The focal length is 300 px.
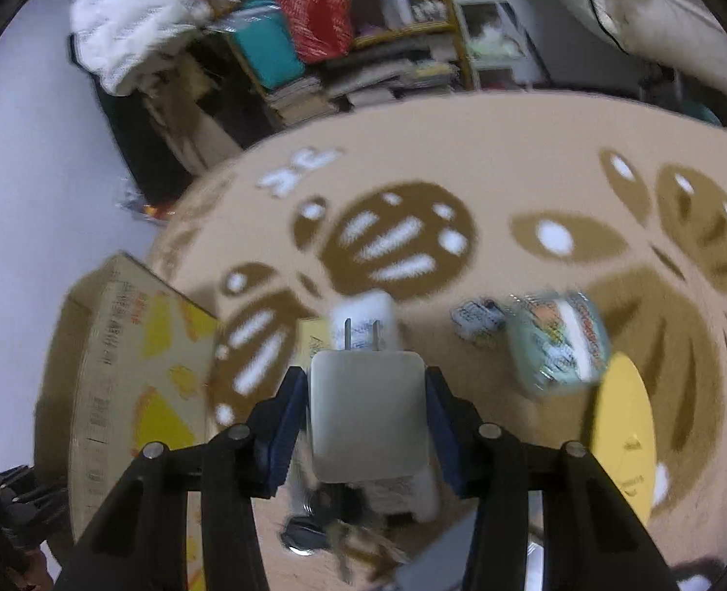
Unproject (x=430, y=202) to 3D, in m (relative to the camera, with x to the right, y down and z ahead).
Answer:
(0.053, -0.074, 0.227)

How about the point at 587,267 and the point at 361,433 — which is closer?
the point at 361,433

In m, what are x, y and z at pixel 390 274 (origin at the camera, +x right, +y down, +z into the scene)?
(0.019, -0.014, 0.207)

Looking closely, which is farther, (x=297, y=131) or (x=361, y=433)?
(x=297, y=131)

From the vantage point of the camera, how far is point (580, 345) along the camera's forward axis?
12.0cm

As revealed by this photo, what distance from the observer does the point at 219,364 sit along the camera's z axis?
22.0 cm

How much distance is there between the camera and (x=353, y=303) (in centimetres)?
19.3

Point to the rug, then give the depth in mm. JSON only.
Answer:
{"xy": [535, 169], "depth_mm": 210}

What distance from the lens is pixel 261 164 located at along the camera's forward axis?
1.253 feet

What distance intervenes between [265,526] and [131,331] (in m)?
0.15

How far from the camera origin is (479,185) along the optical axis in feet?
0.72

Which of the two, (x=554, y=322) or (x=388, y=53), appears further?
(x=388, y=53)

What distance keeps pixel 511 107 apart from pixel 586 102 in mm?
117

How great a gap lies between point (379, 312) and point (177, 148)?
105.7 cm

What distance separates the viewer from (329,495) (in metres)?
0.14

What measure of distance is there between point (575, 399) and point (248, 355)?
222 millimetres

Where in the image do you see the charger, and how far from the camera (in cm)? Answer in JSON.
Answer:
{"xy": [368, 415], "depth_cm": 10.3}

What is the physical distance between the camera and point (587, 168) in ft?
0.63

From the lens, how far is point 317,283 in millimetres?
225
